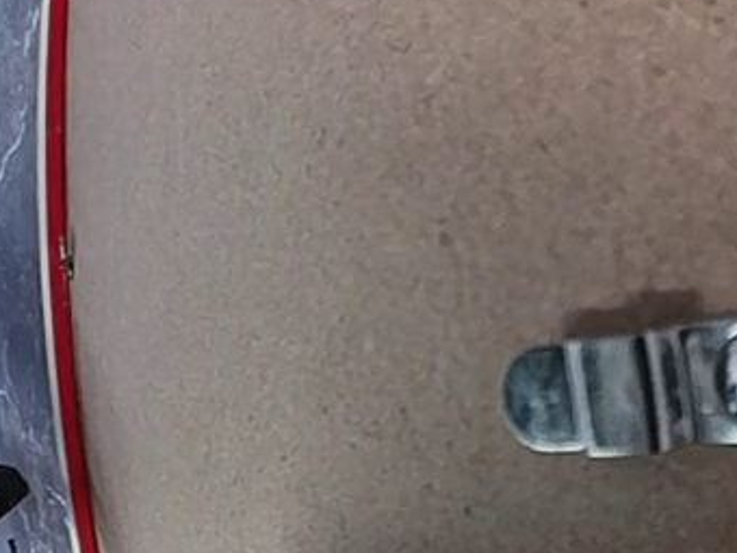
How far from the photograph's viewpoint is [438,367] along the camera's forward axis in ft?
0.28

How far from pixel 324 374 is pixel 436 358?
27 millimetres

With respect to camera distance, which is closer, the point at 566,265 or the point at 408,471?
the point at 566,265

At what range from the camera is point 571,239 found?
6.7cm

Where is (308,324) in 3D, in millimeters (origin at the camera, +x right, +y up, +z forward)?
(-9, -7, 111)

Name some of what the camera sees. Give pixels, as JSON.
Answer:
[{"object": "clip", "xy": [662, 387]}]

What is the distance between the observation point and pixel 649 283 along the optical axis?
0.198ft

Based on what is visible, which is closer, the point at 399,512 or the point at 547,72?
the point at 547,72

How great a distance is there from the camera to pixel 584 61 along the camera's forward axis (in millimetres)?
65

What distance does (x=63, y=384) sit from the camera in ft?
0.94

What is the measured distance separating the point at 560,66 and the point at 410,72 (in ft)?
0.08

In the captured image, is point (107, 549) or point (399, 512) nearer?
point (399, 512)

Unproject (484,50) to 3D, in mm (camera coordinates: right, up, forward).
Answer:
(12, 24, 75)

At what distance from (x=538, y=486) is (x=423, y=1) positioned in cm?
5.6

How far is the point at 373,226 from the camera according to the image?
94mm

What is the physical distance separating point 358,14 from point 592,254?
49 mm

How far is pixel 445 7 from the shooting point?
3.15 inches

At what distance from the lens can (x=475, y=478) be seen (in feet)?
0.26
